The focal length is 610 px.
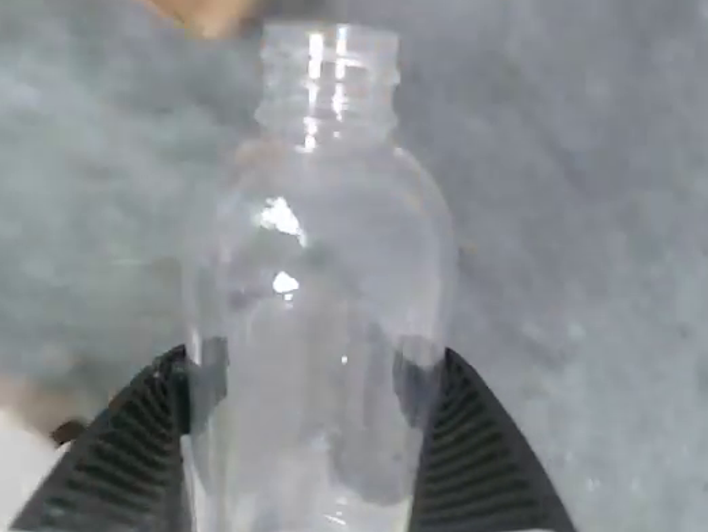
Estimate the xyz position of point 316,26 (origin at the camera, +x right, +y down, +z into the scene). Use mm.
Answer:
(-12, -80, 203)

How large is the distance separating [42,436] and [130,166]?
10.6 cm

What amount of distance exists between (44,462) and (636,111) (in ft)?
0.83

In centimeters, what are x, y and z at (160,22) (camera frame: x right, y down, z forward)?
(-6.2, -7.8, 19.5)

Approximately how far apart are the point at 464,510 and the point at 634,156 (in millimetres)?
189

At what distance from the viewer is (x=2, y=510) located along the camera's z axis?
216 millimetres

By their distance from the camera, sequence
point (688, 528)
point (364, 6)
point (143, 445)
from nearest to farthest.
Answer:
point (143, 445), point (364, 6), point (688, 528)

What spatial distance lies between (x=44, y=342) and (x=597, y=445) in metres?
0.23

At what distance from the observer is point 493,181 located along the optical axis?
0.23 m

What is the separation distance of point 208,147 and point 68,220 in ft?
0.18

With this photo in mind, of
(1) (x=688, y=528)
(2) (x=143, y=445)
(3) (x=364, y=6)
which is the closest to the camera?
(2) (x=143, y=445)

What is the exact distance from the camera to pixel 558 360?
257 millimetres

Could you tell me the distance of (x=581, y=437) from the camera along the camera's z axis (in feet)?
0.89

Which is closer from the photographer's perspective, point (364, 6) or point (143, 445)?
point (143, 445)

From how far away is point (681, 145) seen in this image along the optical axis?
0.24m

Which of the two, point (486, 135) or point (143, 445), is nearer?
point (143, 445)

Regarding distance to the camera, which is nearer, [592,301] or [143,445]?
[143,445]

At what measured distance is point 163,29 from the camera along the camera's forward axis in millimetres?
196

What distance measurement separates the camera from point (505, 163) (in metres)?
0.23

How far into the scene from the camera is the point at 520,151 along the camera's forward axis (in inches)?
8.94

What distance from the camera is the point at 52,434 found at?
227 millimetres

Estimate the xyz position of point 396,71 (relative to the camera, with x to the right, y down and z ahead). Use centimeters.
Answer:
(1.5, -6.7, 21.1)

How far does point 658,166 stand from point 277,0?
0.508ft
